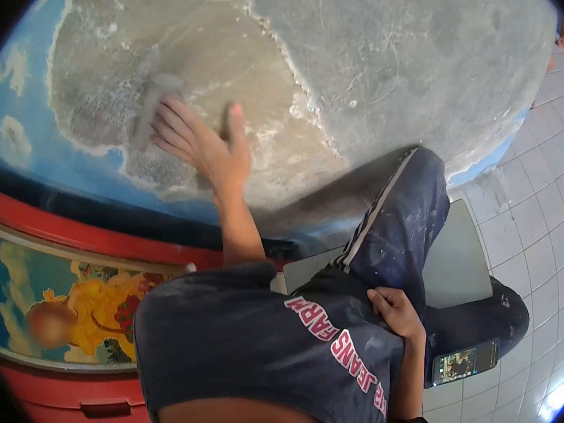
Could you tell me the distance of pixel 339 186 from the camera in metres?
0.565

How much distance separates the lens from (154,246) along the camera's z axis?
435mm

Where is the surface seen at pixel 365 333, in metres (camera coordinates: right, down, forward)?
(0.121, 0.181, 0.266)

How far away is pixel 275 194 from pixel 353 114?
0.281 meters

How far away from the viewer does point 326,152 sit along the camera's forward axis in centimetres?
40.2

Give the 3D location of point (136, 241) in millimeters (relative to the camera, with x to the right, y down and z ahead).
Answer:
(-358, 73, 441)

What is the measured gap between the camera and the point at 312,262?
2.108 feet

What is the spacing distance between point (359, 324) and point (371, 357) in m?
0.062

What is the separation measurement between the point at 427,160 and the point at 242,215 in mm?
382

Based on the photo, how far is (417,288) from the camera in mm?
355

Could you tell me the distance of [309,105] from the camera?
28.1 cm

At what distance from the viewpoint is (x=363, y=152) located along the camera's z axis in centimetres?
42.3

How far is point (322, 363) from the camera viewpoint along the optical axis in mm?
191

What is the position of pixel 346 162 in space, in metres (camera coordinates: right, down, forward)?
(0.140, -0.107, 0.450)

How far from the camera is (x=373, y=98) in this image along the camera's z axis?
276mm

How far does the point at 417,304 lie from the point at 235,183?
1.361 feet
